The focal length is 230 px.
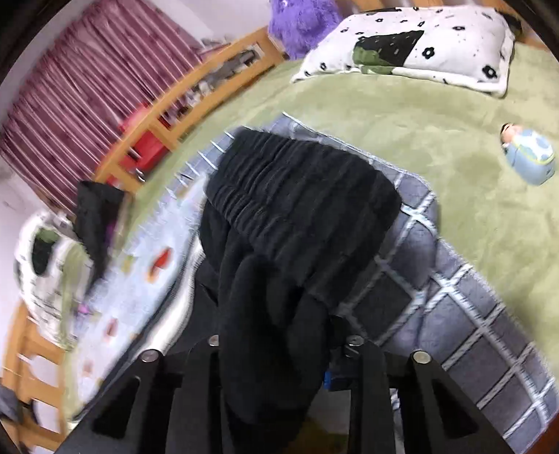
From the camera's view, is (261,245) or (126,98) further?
(126,98)

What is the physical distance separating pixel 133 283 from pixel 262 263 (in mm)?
407

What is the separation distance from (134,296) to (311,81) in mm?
679

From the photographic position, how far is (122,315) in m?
0.34

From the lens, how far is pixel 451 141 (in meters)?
0.17

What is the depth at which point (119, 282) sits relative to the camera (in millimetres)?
422

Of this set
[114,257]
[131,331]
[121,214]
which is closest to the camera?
[131,331]

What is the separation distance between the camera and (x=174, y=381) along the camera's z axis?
60 millimetres

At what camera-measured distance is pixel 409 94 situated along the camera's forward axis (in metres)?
0.26

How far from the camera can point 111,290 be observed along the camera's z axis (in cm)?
43.5

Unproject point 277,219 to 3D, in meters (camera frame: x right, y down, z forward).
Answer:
(-0.001, -0.003, 0.099)

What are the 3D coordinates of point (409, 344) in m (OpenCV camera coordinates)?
(0.074, 0.065, 0.099)

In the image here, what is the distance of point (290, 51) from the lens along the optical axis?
0.80 metres

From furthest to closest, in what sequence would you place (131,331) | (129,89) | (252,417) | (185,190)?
1. (129,89)
2. (185,190)
3. (131,331)
4. (252,417)

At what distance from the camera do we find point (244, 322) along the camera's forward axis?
0.08m

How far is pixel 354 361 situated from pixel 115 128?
98.38 inches

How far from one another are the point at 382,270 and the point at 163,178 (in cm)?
81.9

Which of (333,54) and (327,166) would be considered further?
(333,54)

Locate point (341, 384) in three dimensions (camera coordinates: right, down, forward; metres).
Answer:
(0.021, 0.053, 0.061)

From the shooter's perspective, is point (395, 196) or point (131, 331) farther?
point (131, 331)

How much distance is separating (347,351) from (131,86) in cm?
252.7

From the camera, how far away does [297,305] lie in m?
0.09

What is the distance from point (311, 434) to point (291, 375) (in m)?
0.07
